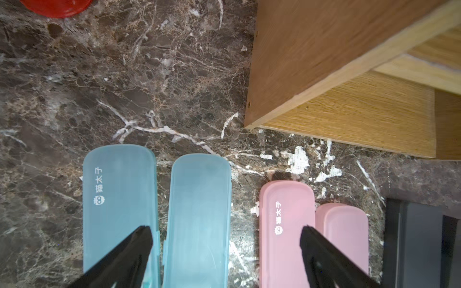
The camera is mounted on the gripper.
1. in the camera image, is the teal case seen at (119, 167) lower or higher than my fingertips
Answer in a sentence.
In the camera image, the teal case seen at (119, 167) appears higher than the fingertips.
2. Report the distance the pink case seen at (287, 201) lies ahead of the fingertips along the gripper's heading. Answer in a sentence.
The pink case seen at (287, 201) is 0.095 m ahead.
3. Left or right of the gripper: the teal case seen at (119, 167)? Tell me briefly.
Left.
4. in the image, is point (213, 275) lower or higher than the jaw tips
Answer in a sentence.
In the image, point (213, 275) appears lower than the jaw tips.
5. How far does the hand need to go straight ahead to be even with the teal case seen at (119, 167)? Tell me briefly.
0.090 m.
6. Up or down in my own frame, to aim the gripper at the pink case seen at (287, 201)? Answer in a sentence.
For pointing at the pink case seen at (287, 201), the required vertical shift in gripper coordinates is down.
